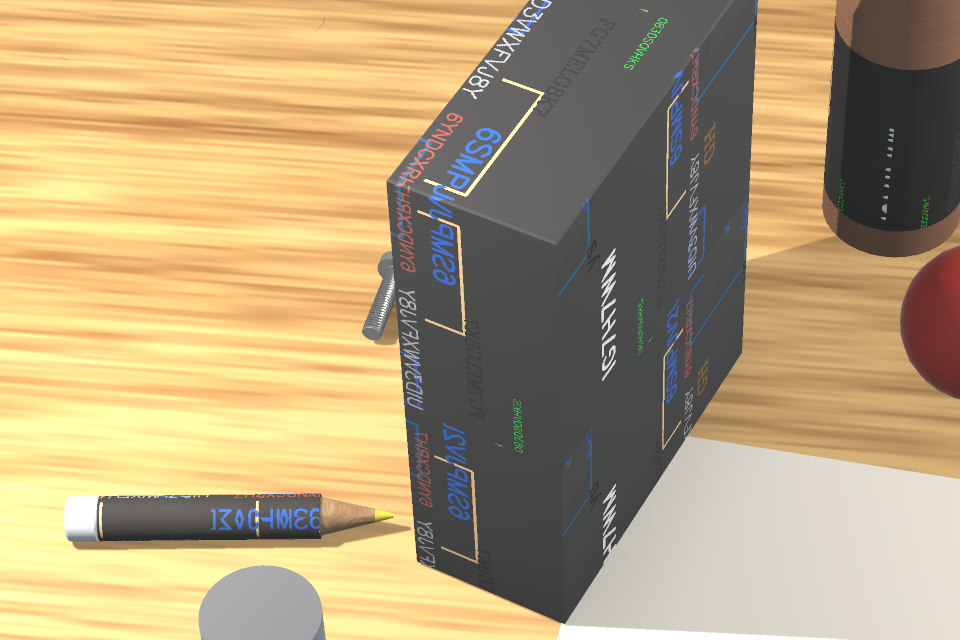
Prompt: What depth does the camera see the box at column 570, row 282 at (inches)? No need to be exact.
Response: Approximately 39 inches.

Prompt: If you measured straight from the spot at column 443, row 165 to the marker at column 211, row 517 with a ruler, what would you get (inches)? No need to be exact.
Response: Approximately 8 inches.

Prompt: What's the depth of the bolt at column 381, row 300 in this frame (inches)? No need to be exact.
Response: Approximately 47 inches.

Prompt: Estimate the distance from the camera to the marker at column 211, row 517. Give it in inches. No need to be exact.
Response: Approximately 44 inches.

Prompt: Camera distance of the spot at column 189, row 615 (inches)? No need to be exact.
Response: Approximately 44 inches.

Prompt: So is the spot at column 443, row 165 further from the camera than 17 inches, would you say?
Response: Yes.

Prompt: Please tell me the depth of the spot at column 551, row 44 as seen from the camera. Give it in inches. No need to be exact.
Response: Approximately 40 inches.

Prompt: What is the range offset of the spot at column 233, row 159 behind the spot at column 597, row 536 (inches)? No need to be exact.
Response: Approximately 7 inches.

